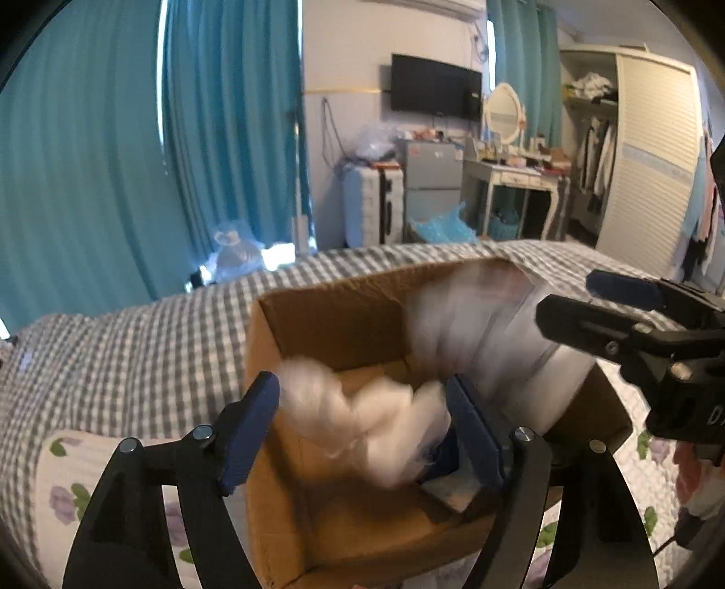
Need to know the nearer one: the point at (363, 109) or the point at (307, 340). Use a full sentence.
Looking at the point at (363, 109) and the point at (307, 340), the camera sits closer to the point at (307, 340).
Report the point-to-point distance between the point at (176, 255) and the point at (319, 77). Use a full sentence.
The distance separating the point at (176, 255) and the point at (319, 77) is roughly 1.38 m.
The point at (319, 77) vs the point at (126, 326), which is nearer the lens? Use a full sentence.
The point at (319, 77) and the point at (126, 326) differ in depth, and the closer of them is the point at (126, 326).
Tell me the distance from the camera to the point at (176, 255). Use a full sentence.
The point at (176, 255) lies at roughly 1.35 m from the camera.
Estimate how far from the lens the point at (394, 131) is. Use a full sentence.
Seen from the camera, the point at (394, 131) lies at a depth of 1.46 m.
